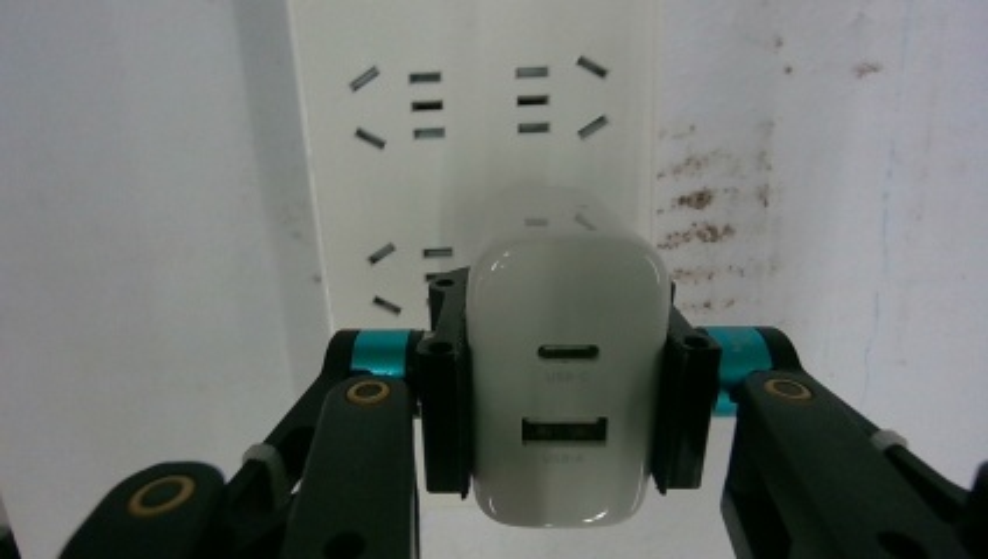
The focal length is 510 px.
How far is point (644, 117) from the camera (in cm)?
12.2
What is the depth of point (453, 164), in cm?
12.4
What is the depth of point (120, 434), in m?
0.171
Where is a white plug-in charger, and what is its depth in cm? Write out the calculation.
Position in the image: (567, 289)
Endpoints: (474, 357), (658, 357)
Apparent size = 658 − 474 = 184 px
Actual size ≈ 2.9 cm
Depth = focal length × actual size / apparent size = 510 × 2.9 / 184 = 8.0 cm
